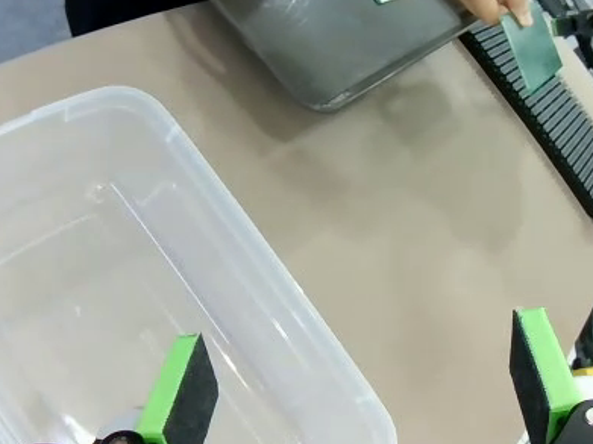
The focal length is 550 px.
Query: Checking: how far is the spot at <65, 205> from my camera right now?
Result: 450 millimetres
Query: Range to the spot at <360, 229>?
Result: 685 millimetres
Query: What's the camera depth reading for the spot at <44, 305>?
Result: 399 millimetres
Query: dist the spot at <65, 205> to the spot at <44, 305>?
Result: 95 millimetres
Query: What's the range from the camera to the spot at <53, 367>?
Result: 382 millimetres
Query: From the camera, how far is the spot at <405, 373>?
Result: 617 millimetres
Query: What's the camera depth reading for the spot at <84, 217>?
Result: 456 millimetres
